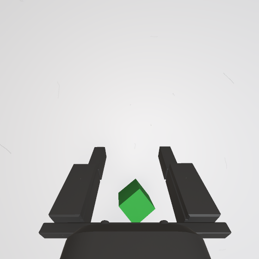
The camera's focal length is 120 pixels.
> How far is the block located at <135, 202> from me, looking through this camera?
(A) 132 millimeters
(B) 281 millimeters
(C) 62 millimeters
A
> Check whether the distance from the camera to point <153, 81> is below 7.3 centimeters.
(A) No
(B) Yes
A
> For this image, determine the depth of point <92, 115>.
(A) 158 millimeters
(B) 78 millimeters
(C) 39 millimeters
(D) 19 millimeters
A
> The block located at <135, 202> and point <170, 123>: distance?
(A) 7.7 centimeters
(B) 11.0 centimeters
B
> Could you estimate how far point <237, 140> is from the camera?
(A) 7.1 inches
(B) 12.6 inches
A
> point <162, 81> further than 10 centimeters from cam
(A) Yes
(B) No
A
